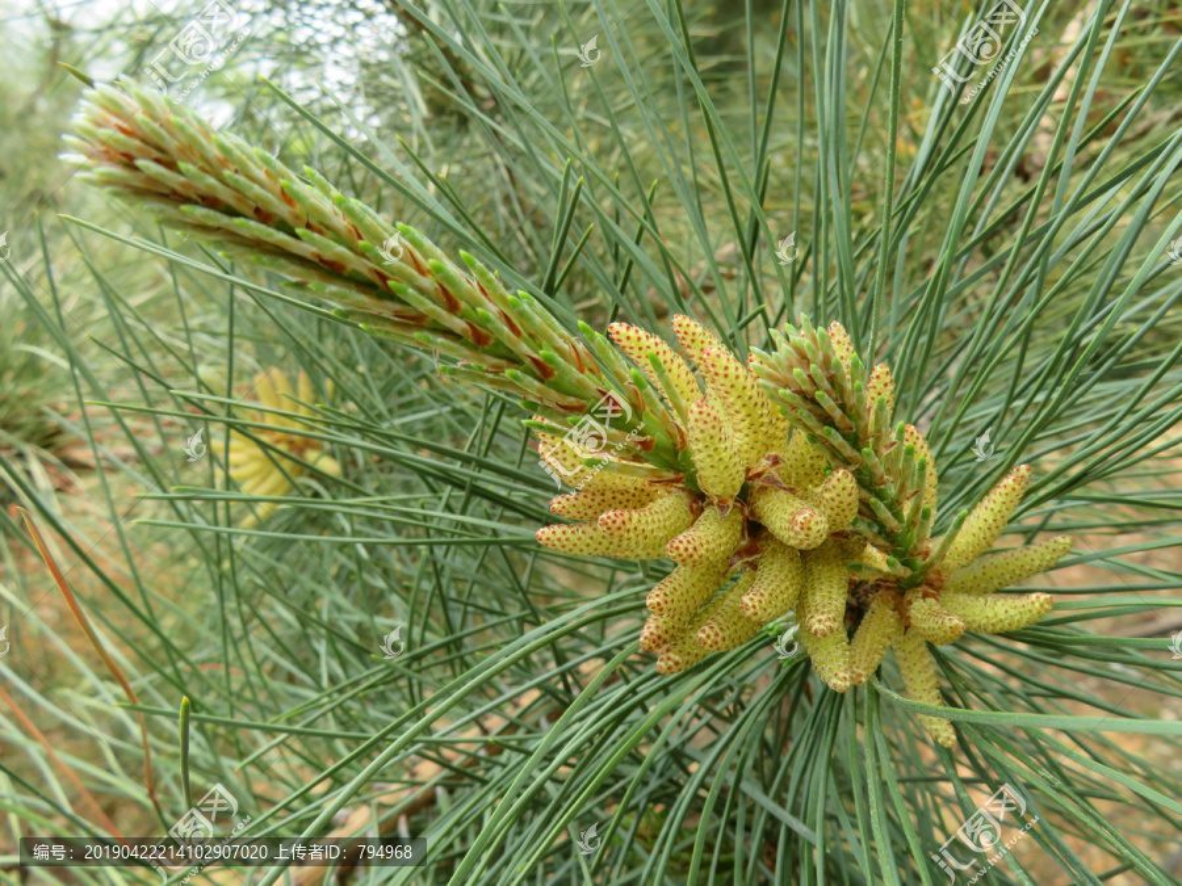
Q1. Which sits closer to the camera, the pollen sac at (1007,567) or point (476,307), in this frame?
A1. point (476,307)

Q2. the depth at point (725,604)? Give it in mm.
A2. approx. 156 millimetres

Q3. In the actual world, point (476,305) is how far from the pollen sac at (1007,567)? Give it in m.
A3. approx. 0.081 metres

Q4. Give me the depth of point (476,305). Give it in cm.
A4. approx. 13.8 centimetres

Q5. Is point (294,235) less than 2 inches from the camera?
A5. no

